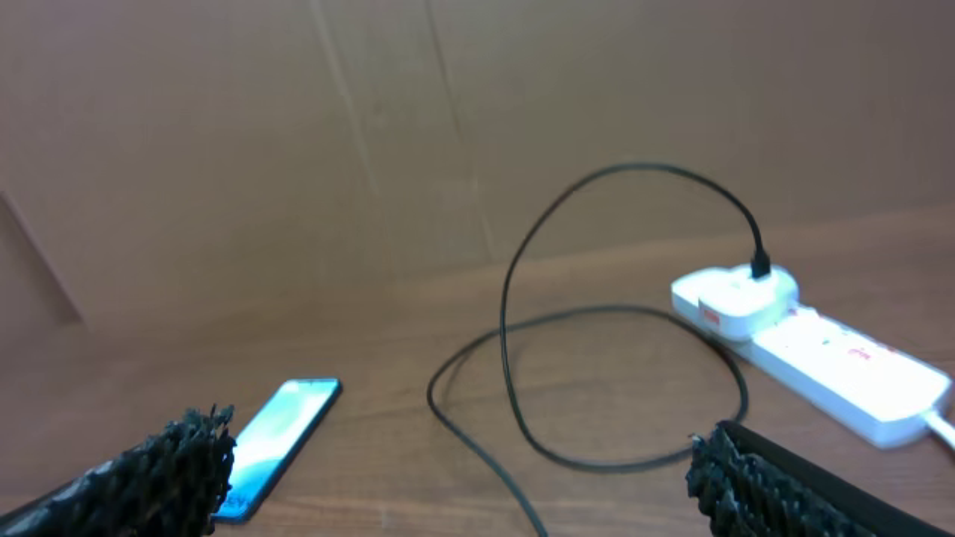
[request] Left/right offset of the phone with respect to the end effector?
A) right by 18 cm
B) left by 18 cm
[reply] B
[request] Say the depth of the phone.
A) 43 cm
B) 13 cm
C) 23 cm
D) 81 cm
[reply] A
